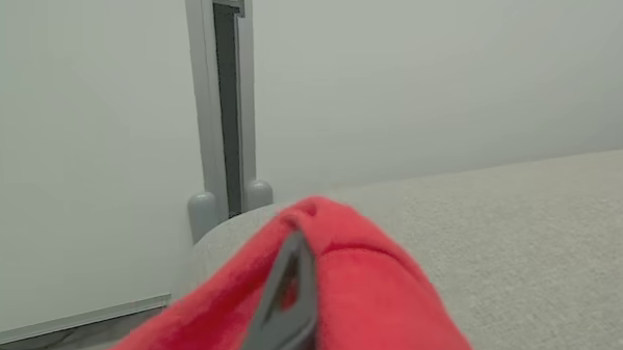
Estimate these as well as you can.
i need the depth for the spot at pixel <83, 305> 27.7 inches
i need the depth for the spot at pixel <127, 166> 25.6 inches
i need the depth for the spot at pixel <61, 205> 25.1 inches
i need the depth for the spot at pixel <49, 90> 23.0 inches
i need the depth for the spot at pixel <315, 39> 26.6 inches
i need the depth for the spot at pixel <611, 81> 35.3 inches
